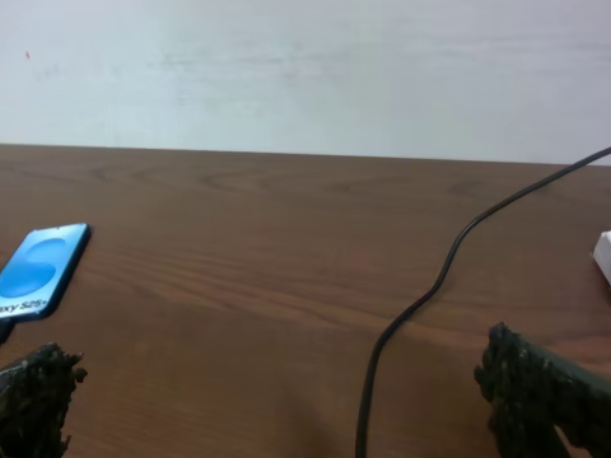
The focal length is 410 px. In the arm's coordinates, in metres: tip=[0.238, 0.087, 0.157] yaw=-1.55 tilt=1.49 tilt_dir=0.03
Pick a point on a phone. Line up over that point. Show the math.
Phone: at (27, 290)
Spot straight below the gripper: below the picture
Offset right in the picture ≈ -0.243 m
Offset up in the picture ≈ 0.244 m
Picture right, in the arm's axes = (cos(yaw), sin(yaw)) = (cos(-1.55), sin(-1.55)) = (0.021, -1.000)
Picture up, in the arm's axes = (-sin(yaw), cos(yaw)) = (1.000, 0.021)
Move = offset right × picture right + offset up × picture up = -0.243 × (0.021, -1.000) + 0.244 × (1.000, 0.021) = (0.239, 0.248) m
New position = tip + move = (0.238, 0.087) + (0.239, 0.248) = (0.477, 0.335) m
Length of the move = √(0.239² + 0.248²) = 0.344 m
Lined up already (within 0.02 m)? 0.344 ≥ 0.02, so no
